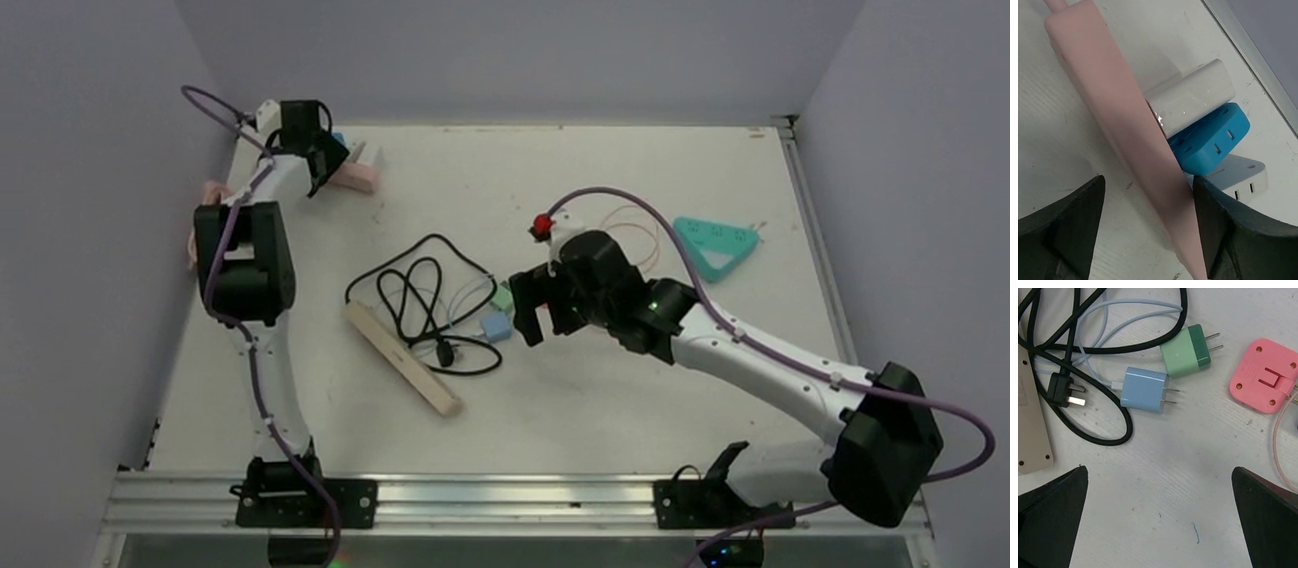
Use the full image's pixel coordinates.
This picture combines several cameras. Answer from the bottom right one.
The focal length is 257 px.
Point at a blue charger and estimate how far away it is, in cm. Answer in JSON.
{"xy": [1144, 389], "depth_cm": 25.7}
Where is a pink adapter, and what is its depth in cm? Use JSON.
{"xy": [1267, 375], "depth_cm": 24.8}
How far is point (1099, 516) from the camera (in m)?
0.304
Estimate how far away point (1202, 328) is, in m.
0.271
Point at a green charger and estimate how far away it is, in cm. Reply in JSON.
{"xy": [1187, 350], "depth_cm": 24.9}
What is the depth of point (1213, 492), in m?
0.279
